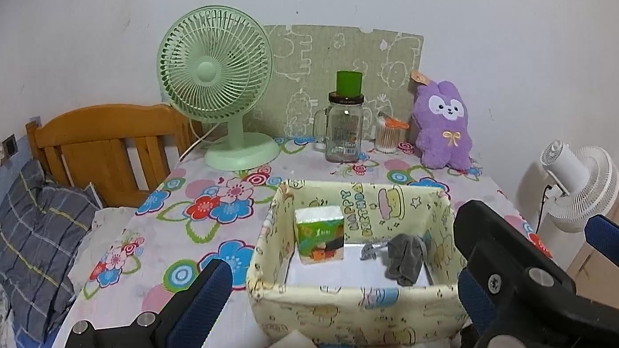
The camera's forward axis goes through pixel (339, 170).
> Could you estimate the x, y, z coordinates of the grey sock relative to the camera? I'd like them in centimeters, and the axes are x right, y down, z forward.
[6.7, 8.1, 28.5]
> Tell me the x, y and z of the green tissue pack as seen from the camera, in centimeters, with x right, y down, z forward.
[-2.6, 5.5, 29.4]
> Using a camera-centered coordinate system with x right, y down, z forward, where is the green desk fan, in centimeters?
[-21.1, -16.5, 39.1]
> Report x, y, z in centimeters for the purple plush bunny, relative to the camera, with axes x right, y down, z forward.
[21.8, -12.3, 56.2]
